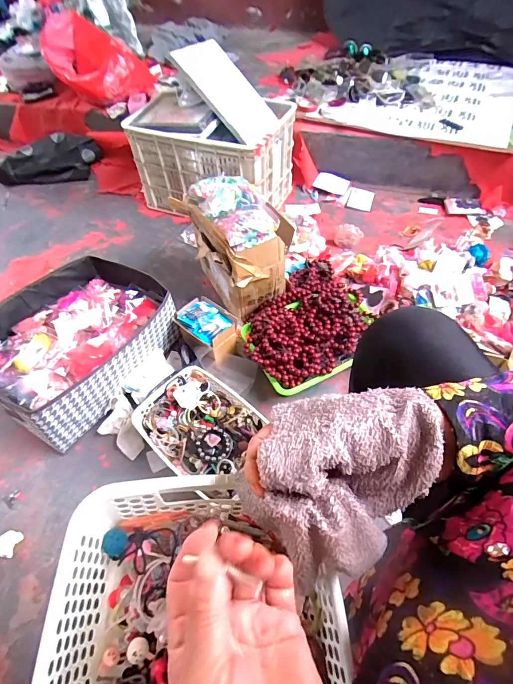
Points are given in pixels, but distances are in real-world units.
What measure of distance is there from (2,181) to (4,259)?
0.571 metres

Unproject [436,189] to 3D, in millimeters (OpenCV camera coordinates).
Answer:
(683, -579, 1421)

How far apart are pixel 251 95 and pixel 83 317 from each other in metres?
0.997

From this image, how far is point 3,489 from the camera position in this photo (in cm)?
81.5

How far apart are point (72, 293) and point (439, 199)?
131.9 centimetres

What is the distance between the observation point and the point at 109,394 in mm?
857

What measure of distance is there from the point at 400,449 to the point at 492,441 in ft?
0.234

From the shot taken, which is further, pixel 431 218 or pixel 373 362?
pixel 431 218

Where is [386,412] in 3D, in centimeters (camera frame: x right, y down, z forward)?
(9.0, 4.8, 25.7)

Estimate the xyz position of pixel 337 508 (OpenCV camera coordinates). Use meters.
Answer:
(0.054, 0.111, 0.248)

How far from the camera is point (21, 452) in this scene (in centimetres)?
87.2

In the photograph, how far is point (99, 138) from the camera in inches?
70.73

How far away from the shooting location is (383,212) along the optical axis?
141.2 cm

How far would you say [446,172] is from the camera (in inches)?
54.91

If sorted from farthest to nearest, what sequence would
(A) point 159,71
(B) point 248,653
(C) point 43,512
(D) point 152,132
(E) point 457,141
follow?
(A) point 159,71
(E) point 457,141
(D) point 152,132
(C) point 43,512
(B) point 248,653

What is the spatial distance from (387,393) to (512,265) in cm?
109.8

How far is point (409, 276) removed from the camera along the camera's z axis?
40.13 inches

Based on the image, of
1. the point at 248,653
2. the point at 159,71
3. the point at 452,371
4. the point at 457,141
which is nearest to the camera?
the point at 248,653

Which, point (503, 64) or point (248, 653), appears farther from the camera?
point (503, 64)

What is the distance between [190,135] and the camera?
1196 millimetres

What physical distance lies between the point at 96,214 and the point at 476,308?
138.0cm

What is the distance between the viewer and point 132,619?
30.4cm

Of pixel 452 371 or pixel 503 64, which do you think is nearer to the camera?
pixel 452 371
